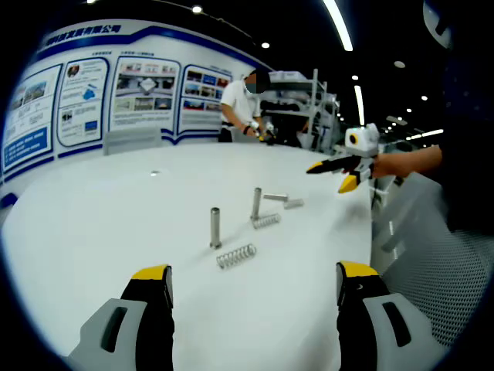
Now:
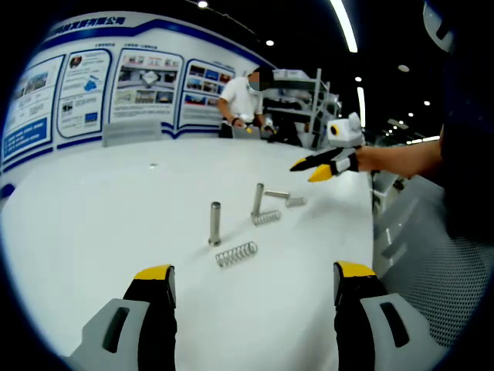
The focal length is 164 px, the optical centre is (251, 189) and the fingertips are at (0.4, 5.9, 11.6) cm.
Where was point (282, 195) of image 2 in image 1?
[280, 198]
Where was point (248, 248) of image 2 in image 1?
[247, 250]
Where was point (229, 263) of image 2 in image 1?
[230, 265]
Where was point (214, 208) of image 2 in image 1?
[214, 213]
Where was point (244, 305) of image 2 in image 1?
[243, 304]
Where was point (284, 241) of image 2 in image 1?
[283, 243]
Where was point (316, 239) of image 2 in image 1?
[315, 240]
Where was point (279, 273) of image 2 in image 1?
[278, 273]
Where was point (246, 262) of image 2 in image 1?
[245, 263]
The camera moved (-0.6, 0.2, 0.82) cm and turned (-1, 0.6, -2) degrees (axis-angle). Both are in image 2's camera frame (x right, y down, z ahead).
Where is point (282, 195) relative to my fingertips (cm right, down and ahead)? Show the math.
Same point in image 1: (280, 198)
Lens distortion: small
With the camera's turn undone = (280, 198) rotated by (1, -0.6, 2) degrees = (278, 196)
Disparity in x = 278 − 282 = -4 px, too small to triangulate
Depth by eye ≈ 36.9 cm
Right of the camera = (x − centre x) × depth ÷ focal length = (282 − 251) × 36.9 ÷ 164 = 7.0 cm
Down from the camera = (y − centre y) × depth ÷ focal length = (195 − 189) × 36.9 ÷ 164 = 1.3 cm
From the fingertips = (right, down, depth) − fingertips = (7.0, 1.3, 36.9) − (0.4, 5.9, 11.6) = (6.6, -4.6, 25.3) cm
If I closed now, would that point be between the fingertips? no
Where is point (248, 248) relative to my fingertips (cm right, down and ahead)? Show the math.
Same point in image 1: (247, 250)
Lens distortion: small
With the camera's turn undone = (247, 250) rotated by (1, -0.6, 2) degrees = (243, 247)
Disparity in x = 243 − 248 = -5 px, too small to triangulate
Depth by eye ≈ 20.1 cm
Right of the camera ≈ -0.4 cm
Down from the camera ≈ 7.5 cm
From the fingertips = (right, down, depth) − fingertips = (-0.4, 7.5, 20.1) − (0.4, 5.9, 11.6) = (-0.8, 1.6, 8.5) cm
If I closed now, would that point be between the fingertips? no
